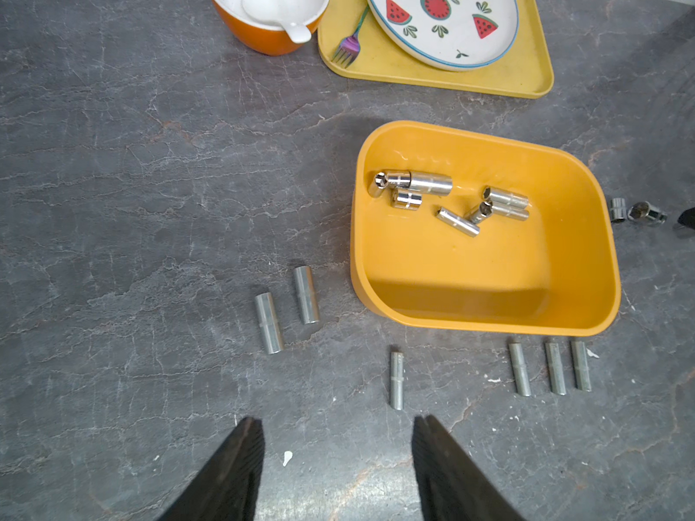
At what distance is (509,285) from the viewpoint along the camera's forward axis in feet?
1.03

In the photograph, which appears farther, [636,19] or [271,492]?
[636,19]

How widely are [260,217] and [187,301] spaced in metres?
0.09

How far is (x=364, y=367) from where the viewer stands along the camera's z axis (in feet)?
0.87

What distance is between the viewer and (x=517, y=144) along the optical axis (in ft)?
0.92

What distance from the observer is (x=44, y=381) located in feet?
0.68

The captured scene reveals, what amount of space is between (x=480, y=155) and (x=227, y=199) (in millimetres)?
247

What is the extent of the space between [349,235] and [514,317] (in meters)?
0.19

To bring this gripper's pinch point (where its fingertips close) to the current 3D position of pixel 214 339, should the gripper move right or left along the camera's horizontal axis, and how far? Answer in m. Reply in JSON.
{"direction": "left", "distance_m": 0.109}

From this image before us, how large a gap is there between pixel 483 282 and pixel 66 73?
44.4 centimetres

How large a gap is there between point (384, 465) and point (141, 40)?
17.37 inches

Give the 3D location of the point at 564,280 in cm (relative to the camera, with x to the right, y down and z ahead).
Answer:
(22.4, 2.0, 31.0)

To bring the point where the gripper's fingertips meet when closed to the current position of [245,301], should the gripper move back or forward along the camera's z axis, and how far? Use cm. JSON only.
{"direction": "forward", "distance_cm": 15.9}

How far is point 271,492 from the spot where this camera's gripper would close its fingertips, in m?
0.19

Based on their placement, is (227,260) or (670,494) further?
(670,494)

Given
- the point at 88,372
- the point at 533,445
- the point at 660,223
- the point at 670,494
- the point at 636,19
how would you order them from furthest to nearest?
the point at 636,19, the point at 660,223, the point at 670,494, the point at 533,445, the point at 88,372

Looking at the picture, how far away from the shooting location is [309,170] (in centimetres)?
29.6

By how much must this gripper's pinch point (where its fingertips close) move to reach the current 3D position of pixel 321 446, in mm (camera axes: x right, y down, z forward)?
(-19, 94, 147)

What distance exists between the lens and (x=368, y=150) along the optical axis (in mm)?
244

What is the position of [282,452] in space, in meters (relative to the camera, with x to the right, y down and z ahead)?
(-0.053, 0.146, 0.234)

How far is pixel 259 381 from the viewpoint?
0.24 metres

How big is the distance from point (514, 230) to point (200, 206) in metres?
0.33

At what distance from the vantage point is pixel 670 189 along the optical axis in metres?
0.41

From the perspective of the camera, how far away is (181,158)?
0.27 m

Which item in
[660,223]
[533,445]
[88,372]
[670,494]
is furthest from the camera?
[660,223]

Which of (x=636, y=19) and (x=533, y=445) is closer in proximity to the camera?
(x=533, y=445)

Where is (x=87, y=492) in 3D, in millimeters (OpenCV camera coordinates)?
(-187, 155, 200)
